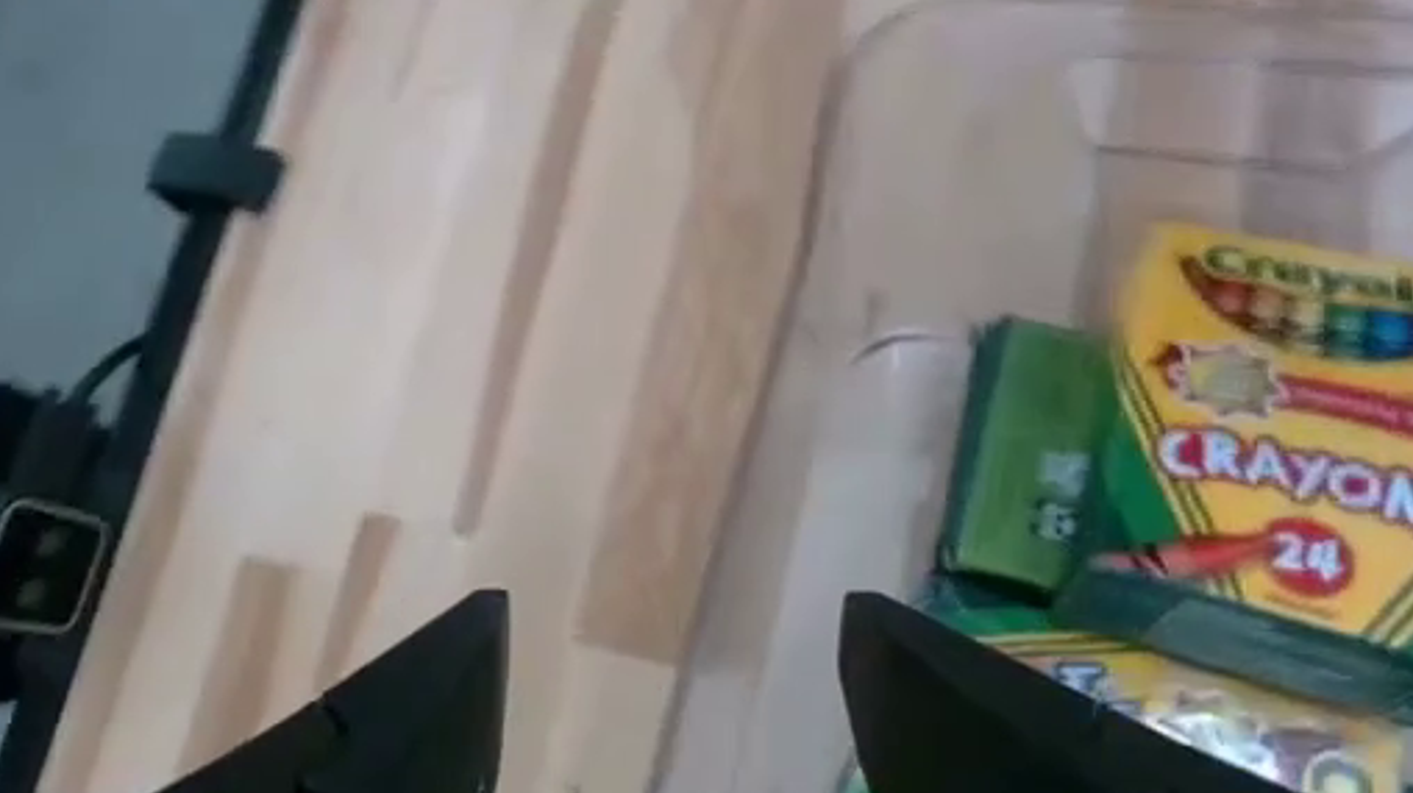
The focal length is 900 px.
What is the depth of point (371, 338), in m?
0.345
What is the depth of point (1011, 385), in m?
0.234
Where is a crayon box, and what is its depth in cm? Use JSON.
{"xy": [1286, 510], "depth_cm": 17.7}
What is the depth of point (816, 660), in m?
0.281
